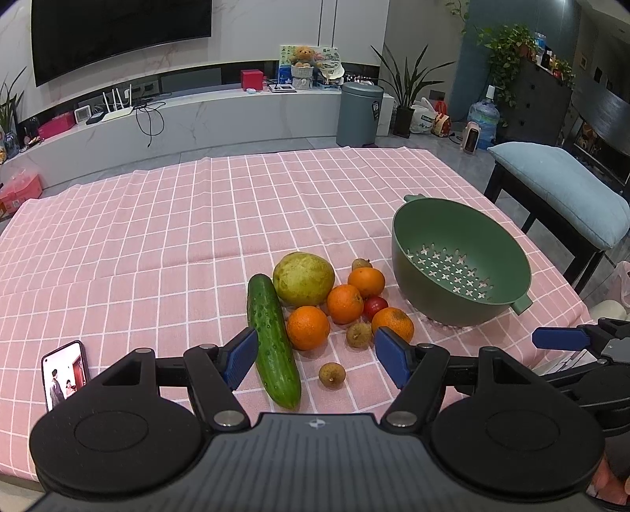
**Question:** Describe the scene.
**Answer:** A table with a pink checked cloth holds a cucumber, several fruits, a green colander and a phone. Black gripper parts with blue pads reach in from the bottom. Behind the table is a living area with a wall-mounted TV, potted plants and a chair with a light blue cushion.

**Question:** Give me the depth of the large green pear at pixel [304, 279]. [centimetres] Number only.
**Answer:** 31.3

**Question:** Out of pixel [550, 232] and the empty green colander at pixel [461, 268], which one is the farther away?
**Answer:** pixel [550, 232]

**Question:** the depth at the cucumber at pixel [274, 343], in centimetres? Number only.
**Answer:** 27.3

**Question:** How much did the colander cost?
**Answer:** The photo doesn't show what the colander cost, so I can't tell.

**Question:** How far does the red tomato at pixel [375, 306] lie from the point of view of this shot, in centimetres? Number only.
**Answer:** 33.3

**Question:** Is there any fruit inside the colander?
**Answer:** No, the colander is empty.

